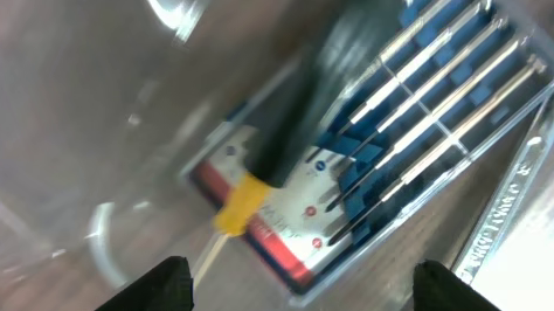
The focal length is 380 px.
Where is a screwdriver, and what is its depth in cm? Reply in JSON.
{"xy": [333, 62], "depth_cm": 13.9}
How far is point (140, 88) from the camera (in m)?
0.177
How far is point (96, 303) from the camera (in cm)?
18.4
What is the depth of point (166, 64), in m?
0.174
